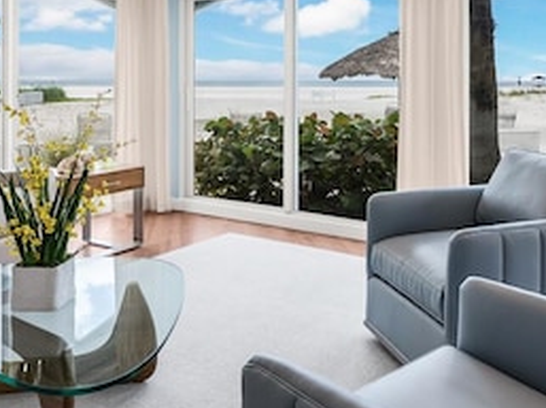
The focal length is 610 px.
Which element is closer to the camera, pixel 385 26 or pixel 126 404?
pixel 126 404

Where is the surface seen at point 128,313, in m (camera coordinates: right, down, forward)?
(-0.50, 0.36, 2.27)

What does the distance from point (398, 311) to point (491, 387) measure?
0.99m

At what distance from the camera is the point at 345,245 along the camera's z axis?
15.1 feet

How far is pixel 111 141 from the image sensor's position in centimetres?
561

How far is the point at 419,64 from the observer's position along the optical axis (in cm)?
406

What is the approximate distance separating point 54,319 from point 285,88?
328 cm

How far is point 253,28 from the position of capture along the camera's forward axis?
206 inches

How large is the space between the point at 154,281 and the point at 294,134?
273 centimetres

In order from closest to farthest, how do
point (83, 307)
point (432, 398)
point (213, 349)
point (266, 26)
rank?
1. point (432, 398)
2. point (83, 307)
3. point (213, 349)
4. point (266, 26)

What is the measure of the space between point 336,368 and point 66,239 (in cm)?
119

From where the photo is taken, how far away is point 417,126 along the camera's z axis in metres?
4.14

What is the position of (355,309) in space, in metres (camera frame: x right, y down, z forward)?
(0.44, 0.52, 3.25)

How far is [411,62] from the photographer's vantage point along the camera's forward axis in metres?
4.09

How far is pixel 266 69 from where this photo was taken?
17.1ft

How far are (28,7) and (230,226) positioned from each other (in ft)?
7.82

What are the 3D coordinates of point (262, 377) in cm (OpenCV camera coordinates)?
(-1, 31, 119)

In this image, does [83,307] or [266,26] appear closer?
[83,307]

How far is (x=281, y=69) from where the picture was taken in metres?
5.11

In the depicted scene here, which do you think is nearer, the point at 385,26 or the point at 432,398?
the point at 432,398

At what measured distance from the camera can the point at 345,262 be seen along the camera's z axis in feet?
13.4

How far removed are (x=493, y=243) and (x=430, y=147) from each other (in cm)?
204

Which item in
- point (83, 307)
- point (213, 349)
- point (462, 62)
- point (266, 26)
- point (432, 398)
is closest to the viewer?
point (432, 398)
